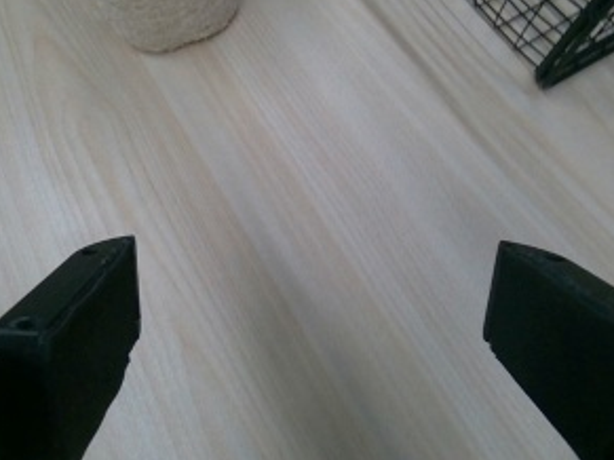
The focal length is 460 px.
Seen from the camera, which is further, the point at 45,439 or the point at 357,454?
the point at 357,454

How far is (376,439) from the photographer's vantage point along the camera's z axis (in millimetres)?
157

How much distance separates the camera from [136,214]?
17.9 cm

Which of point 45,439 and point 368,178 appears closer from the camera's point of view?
point 45,439

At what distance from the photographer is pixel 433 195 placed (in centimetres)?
18.2

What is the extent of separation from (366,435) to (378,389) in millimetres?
16

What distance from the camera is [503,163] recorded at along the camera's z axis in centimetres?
18.5

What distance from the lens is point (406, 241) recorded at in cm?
17.7

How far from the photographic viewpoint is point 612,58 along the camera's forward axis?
19.8 cm

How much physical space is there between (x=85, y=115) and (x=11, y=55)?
5.1 cm

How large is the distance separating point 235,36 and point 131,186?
0.269ft

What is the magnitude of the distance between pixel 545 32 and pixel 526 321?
163 mm

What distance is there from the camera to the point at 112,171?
0.603ft

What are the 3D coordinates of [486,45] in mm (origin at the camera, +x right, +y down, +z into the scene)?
(76, -79, 201)

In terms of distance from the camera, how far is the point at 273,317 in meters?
0.168

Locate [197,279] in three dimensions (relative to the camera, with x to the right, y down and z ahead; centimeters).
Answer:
(-4.2, 1.9, 17.2)

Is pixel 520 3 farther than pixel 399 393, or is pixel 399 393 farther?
pixel 520 3
